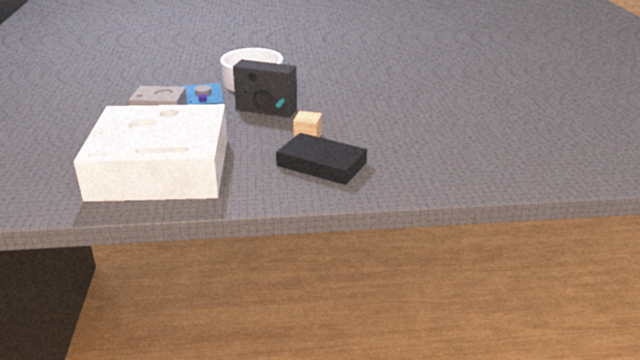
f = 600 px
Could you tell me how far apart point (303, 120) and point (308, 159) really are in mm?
102
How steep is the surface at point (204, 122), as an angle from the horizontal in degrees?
0
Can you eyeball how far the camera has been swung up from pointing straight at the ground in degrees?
58
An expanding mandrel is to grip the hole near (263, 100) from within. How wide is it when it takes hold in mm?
40
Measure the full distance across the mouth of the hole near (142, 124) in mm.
39
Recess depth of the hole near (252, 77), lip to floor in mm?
10
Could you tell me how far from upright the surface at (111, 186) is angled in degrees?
0
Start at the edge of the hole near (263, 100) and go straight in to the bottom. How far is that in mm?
11
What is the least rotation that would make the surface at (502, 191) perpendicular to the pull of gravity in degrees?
0
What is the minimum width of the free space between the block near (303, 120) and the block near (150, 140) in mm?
104
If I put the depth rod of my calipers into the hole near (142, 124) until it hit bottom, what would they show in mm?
8
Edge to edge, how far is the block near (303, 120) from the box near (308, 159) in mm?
12
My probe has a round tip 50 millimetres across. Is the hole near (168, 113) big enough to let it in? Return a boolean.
false
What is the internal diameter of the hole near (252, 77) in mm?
16
